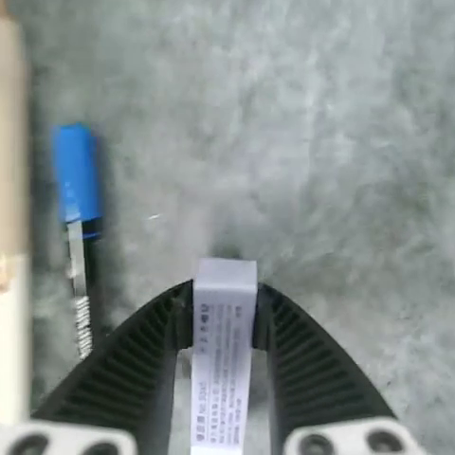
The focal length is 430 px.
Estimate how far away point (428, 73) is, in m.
0.11
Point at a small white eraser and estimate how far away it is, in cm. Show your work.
Position in the image: (221, 365)
Endpoints: (192, 356), (250, 358)
Apparent span = sqrt((250 - 192)^2 + (358 - 356)^2) = 58 px
True span ≈ 1.6 cm
Depth = focal length * true span / apparent span = 430 * 1.6 / 58 = 11.9 cm
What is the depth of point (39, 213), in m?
0.13
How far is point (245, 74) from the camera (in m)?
0.11
